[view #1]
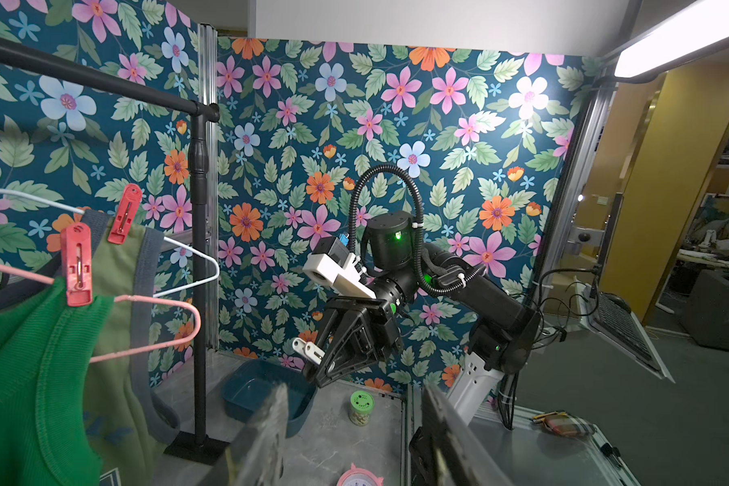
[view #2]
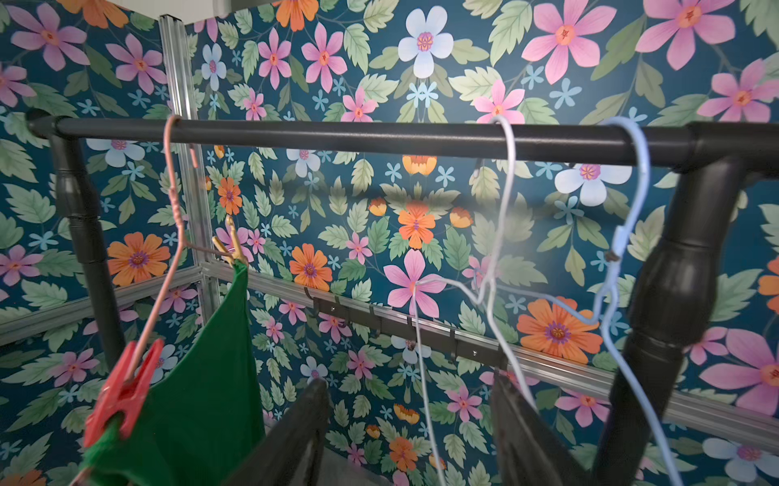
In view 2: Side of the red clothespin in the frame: left.
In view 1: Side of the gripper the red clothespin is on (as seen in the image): left
